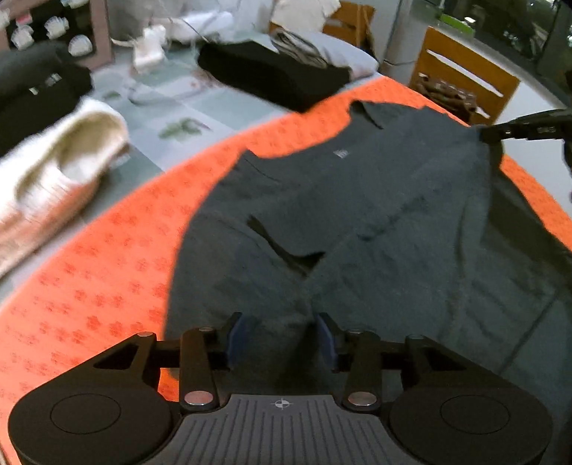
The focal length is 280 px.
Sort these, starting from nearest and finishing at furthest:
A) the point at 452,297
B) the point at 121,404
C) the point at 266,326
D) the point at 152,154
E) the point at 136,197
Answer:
1. the point at 121,404
2. the point at 266,326
3. the point at 452,297
4. the point at 136,197
5. the point at 152,154

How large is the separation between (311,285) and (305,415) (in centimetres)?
13.2

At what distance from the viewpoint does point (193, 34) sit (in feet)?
1.518

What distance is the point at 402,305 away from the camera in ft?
0.602

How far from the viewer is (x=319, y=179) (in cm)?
24.6

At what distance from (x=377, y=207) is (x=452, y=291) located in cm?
9.8

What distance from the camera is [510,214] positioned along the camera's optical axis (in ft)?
0.965

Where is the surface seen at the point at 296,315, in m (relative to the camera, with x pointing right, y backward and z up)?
(0.007, -0.172, -0.053)

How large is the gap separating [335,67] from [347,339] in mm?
468

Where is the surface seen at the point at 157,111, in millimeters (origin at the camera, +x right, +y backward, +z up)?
(-178, -335, 172)

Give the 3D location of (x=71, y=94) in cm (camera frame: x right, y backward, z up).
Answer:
(-23.0, -20.7, 15.6)

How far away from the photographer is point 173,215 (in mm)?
231

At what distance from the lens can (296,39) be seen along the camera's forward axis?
16.75 inches

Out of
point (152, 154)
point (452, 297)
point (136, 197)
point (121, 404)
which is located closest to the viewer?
point (121, 404)

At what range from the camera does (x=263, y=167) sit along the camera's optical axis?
0.262 metres

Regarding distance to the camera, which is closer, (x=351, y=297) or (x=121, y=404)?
(x=121, y=404)

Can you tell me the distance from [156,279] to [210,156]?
0.147m

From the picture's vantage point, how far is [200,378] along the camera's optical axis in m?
0.067

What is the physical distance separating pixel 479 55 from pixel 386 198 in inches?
40.72

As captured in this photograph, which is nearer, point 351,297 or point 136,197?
point 351,297

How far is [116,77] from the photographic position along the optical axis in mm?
418

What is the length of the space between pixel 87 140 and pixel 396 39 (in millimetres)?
1289

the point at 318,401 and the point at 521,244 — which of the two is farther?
the point at 521,244
